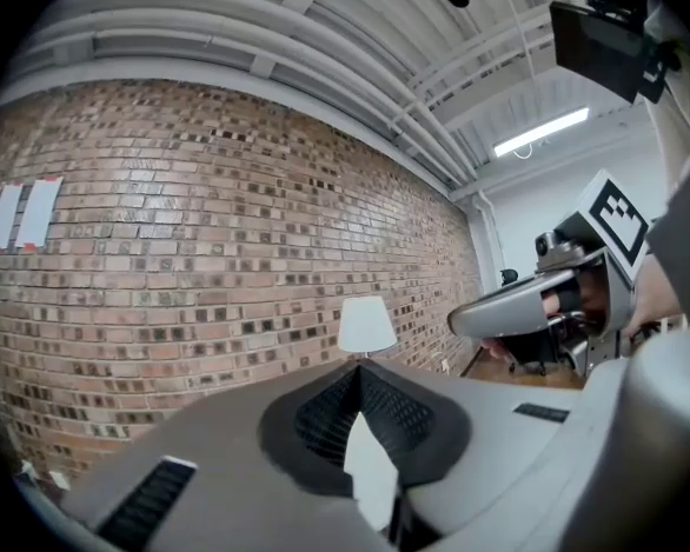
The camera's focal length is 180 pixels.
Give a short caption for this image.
Gripper view of a brick-walled room

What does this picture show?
A fisheye view past a gripper in a room with a brick wall, a white lampshade and another gripper-like device held by a hand at the right.

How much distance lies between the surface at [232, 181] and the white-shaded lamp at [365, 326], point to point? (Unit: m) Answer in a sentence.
The distance separating the surface at [232, 181] and the white-shaded lamp at [365, 326] is roughly 0.8 metres.

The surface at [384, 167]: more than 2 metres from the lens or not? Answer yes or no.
no

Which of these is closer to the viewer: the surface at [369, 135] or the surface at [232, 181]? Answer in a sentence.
Of the surface at [369, 135] and the surface at [232, 181], nearest the camera position is the surface at [232, 181].

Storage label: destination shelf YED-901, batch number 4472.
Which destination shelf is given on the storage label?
YED-901

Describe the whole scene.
A wide-angle camera looks over a grey gripper with dark textured inner surfaces towards a brick wall and a white lampshade. On the right, a hand holds a grey device with a black-and-white square marker on it. Pipes run along the white ceiling, where a bright strip light is on.

